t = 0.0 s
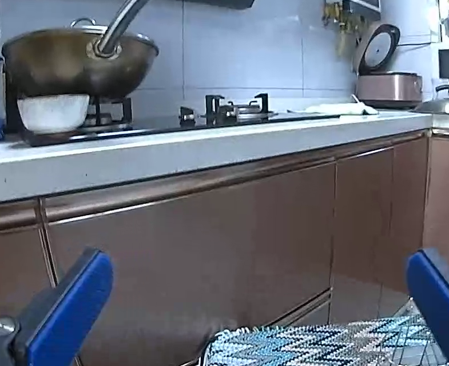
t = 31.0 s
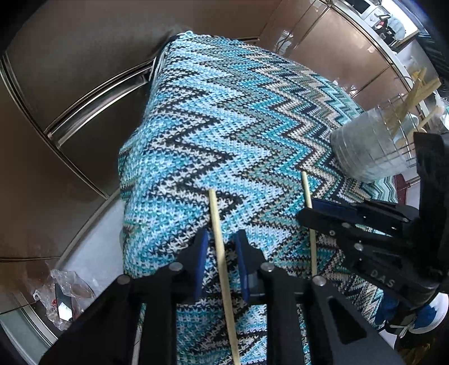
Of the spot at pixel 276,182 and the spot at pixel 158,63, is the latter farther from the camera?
Yes
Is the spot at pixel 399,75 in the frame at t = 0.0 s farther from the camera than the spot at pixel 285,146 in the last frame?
Yes
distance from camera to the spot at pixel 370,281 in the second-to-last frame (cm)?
92.5 cm
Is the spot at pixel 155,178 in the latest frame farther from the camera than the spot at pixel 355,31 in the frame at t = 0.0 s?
No
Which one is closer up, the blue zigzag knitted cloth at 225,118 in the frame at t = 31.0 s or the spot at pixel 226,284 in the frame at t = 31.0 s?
The spot at pixel 226,284 in the frame at t = 31.0 s
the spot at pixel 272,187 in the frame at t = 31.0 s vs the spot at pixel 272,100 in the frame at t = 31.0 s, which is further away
The spot at pixel 272,100 in the frame at t = 31.0 s
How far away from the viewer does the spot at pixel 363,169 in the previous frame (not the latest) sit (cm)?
78.6 cm
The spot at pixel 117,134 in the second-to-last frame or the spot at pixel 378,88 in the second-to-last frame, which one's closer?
The spot at pixel 117,134 in the second-to-last frame
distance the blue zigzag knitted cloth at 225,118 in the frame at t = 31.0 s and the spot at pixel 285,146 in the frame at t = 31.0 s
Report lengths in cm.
7.1 cm
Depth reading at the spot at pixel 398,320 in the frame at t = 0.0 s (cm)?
53.7 cm
